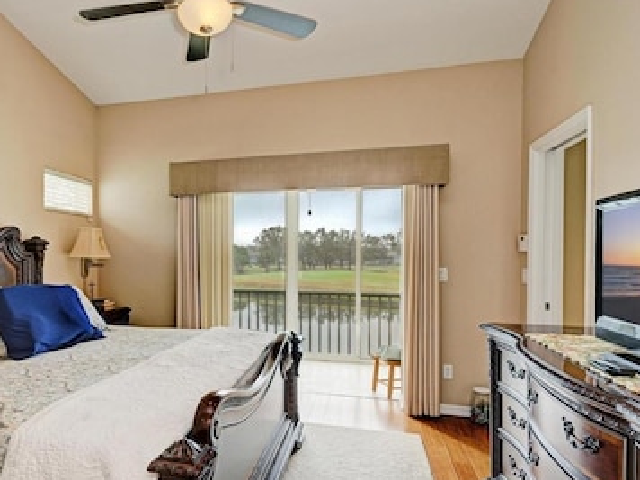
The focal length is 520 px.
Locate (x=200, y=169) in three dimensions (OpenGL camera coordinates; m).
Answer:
(-1.12, 0.64, -4.69)

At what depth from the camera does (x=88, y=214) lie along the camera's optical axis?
4813 mm

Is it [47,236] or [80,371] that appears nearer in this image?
[80,371]

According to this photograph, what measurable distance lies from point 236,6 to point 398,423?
10.5 ft

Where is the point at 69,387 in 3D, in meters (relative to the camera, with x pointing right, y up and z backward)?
(-1.05, -0.62, -2.03)

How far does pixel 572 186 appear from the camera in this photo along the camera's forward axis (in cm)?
424

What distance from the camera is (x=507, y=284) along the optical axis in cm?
443

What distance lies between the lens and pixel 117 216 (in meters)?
4.92

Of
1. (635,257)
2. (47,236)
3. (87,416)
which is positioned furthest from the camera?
(47,236)

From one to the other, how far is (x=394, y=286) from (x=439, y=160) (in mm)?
1383

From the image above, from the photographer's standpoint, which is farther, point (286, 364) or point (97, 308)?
point (97, 308)

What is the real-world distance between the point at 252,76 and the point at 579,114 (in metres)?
2.48

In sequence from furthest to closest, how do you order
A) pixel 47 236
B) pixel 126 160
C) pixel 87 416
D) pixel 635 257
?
pixel 126 160 → pixel 47 236 → pixel 635 257 → pixel 87 416

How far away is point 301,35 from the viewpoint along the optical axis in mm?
2723

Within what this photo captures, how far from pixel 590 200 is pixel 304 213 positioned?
2502 millimetres

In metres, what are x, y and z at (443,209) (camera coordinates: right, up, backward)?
(0.97, 0.24, -4.52)

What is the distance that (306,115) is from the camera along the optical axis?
4639 mm

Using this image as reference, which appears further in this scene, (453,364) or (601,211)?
(453,364)

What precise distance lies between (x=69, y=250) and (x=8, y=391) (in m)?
2.81

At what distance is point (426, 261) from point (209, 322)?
197 cm

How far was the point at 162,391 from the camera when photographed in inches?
78.0

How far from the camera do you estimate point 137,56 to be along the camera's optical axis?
165 inches

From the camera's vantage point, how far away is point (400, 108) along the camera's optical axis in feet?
14.9
